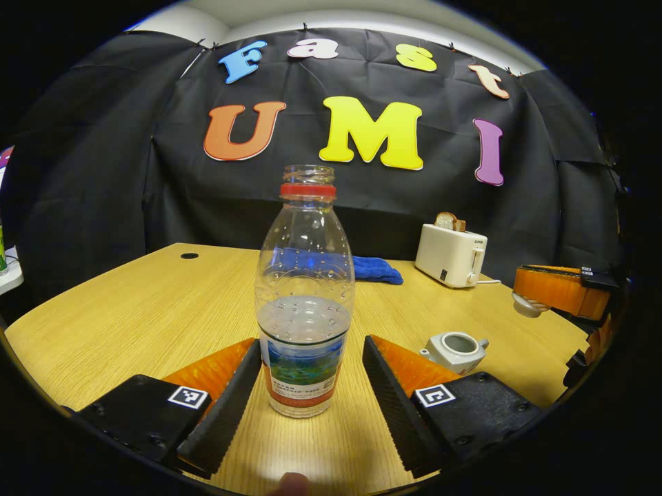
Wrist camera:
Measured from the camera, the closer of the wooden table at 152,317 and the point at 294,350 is the point at 294,350.
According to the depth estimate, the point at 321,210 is 11 cm from the camera.
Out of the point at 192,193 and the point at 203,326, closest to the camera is the point at 203,326.
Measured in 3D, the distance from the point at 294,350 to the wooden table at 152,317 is 27 cm.
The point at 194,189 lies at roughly 63 cm from the camera.
